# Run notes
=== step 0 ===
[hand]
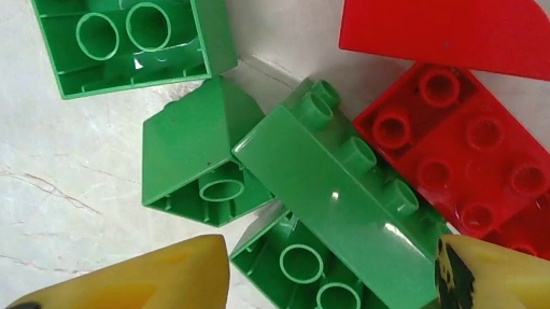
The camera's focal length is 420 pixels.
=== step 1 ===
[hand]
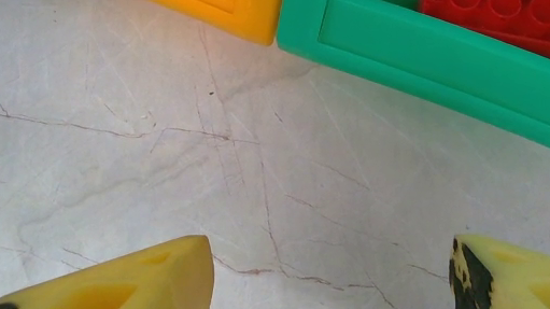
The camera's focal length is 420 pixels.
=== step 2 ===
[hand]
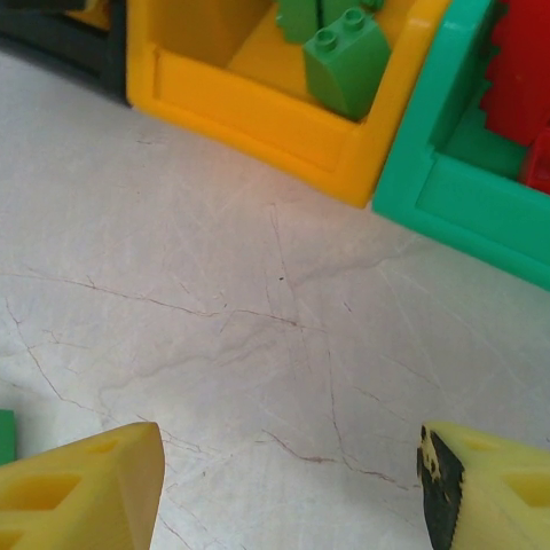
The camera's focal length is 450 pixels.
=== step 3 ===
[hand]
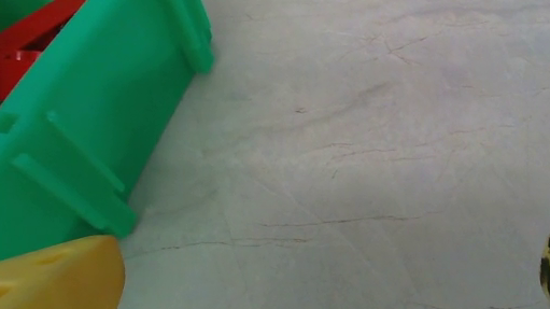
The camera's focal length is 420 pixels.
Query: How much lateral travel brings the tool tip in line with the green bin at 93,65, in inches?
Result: Left 3.2 inches
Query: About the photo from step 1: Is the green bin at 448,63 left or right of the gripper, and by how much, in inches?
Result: Right 1.6 inches
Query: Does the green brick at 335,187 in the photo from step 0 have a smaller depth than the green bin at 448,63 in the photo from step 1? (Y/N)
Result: Y
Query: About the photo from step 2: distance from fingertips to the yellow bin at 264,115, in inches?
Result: Around 4.8 inches
